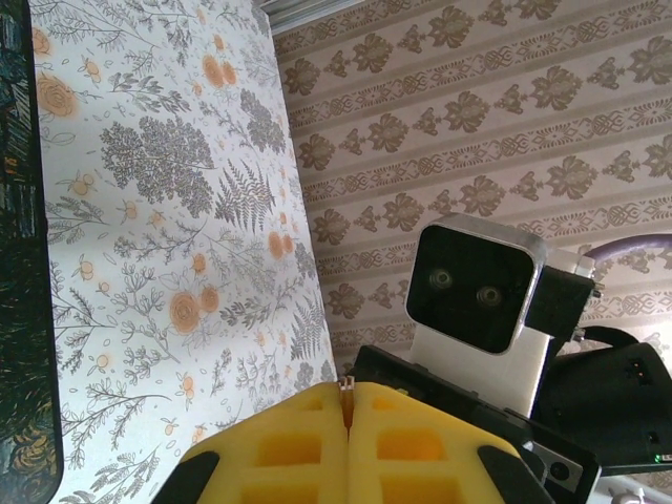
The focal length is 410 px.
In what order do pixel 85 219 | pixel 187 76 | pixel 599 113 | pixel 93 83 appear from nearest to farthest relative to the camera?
pixel 85 219 → pixel 93 83 → pixel 187 76 → pixel 599 113

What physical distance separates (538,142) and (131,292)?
24.12 inches

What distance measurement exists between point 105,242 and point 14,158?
14.7 cm

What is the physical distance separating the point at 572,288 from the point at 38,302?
0.22 m

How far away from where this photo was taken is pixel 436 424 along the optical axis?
0.07 m

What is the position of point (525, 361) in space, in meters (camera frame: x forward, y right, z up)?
(0.153, 0.070, -0.041)

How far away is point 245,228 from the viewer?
0.51 m

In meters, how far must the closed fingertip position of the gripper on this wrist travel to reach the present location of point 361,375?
0.07

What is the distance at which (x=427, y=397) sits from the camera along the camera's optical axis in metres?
0.15

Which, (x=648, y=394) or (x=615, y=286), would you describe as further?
(x=615, y=286)

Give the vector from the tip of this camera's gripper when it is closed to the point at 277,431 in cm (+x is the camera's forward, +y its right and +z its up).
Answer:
(-2.4, -1.2, 0.4)

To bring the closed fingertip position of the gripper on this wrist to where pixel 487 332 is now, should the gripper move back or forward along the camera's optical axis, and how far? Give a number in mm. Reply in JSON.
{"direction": "forward", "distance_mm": 55}

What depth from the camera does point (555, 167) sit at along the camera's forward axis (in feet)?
2.10

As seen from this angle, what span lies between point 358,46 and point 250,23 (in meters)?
0.19

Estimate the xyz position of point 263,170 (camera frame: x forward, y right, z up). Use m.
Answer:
(0.588, -0.110, 0.118)

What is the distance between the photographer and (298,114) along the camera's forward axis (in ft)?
2.51

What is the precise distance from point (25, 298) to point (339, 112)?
0.64m

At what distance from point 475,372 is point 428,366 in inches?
0.76

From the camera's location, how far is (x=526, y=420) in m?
0.15

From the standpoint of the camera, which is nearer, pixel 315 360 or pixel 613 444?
pixel 613 444

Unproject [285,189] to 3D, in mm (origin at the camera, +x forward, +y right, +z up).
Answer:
(649, -86, 100)

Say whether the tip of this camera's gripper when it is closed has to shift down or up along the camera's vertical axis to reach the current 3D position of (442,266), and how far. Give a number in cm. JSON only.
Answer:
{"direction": "up", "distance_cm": 2.9}

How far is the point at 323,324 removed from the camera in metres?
0.70

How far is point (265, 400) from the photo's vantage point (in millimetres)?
489

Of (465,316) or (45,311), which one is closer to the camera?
(465,316)

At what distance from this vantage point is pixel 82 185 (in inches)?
12.01

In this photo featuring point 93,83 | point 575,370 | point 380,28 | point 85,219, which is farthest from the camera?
point 380,28
